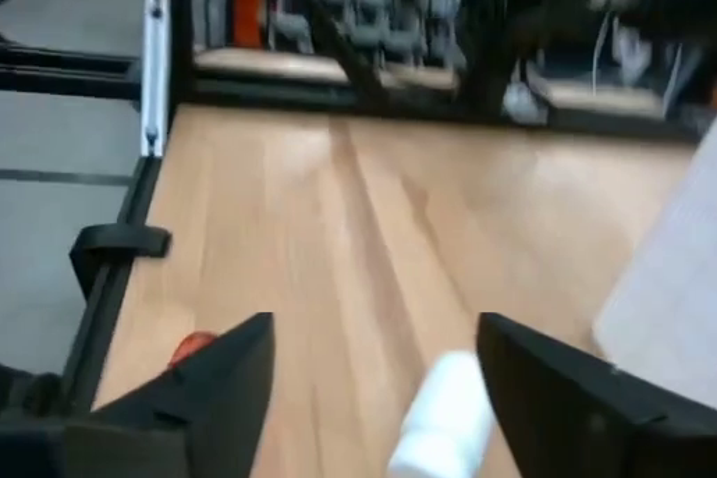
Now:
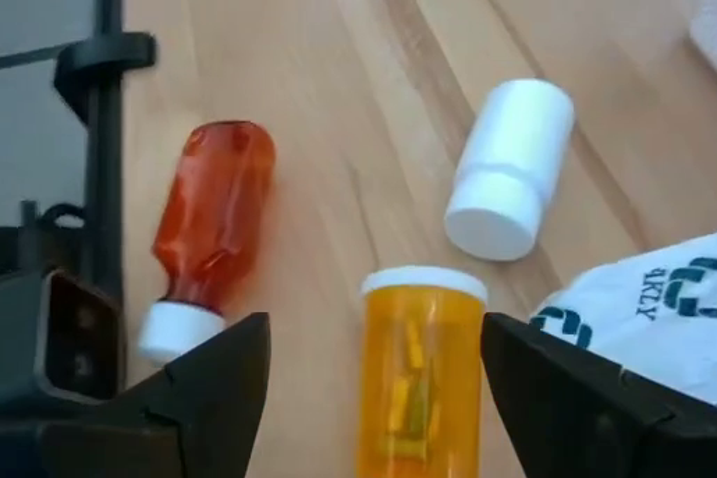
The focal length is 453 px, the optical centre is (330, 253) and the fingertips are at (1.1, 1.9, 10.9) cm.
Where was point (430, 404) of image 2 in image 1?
out of view
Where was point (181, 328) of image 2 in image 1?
out of view
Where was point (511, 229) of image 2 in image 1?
out of view
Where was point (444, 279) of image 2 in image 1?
out of view
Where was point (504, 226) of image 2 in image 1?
out of view
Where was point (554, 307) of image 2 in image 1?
out of view
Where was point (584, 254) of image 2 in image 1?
out of view
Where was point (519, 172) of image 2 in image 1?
[453, 438]
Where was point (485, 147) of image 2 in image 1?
[427, 408]
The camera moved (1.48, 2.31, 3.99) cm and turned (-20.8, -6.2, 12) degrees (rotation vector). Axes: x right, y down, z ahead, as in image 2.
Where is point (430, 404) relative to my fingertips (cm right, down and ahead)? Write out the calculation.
In image 1: out of view, so can't triangulate
Estimated depth ≈ 13.5 cm
Right of the camera = (x − centre x) × depth ÷ focal length = (430 − 330) × 13.5 ÷ 453 = 3.0 cm
Down from the camera = (y − centre y) × depth ÷ focal length = (404 − 253) × 13.5 ÷ 453 = 4.5 cm
Offset = (right, down, depth) − fingertips = (3.0, 4.5, 13.5) − (1.1, 1.9, 10.9) = (1.9, 2.6, 2.6) cm
Between the fingers? no
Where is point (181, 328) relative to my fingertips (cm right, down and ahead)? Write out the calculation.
In image 1: out of view, so can't triangulate
Estimated depth ≈ 15.9 cm
Right of the camera = (x − centre x) × depth ÷ focal length = (181 − 330) × 15.9 ÷ 453 = -5.2 cm
Down from the camera = (y − centre y) × depth ÷ focal length = (328 − 253) × 15.9 ÷ 453 = 2.6 cm
Offset = (right, down, depth) − fingertips = (-5.2, 2.6, 15.9) − (1.1, 1.9, 10.9) = (-6.3, 0.7, 5.0) cm
Between the fingers? no
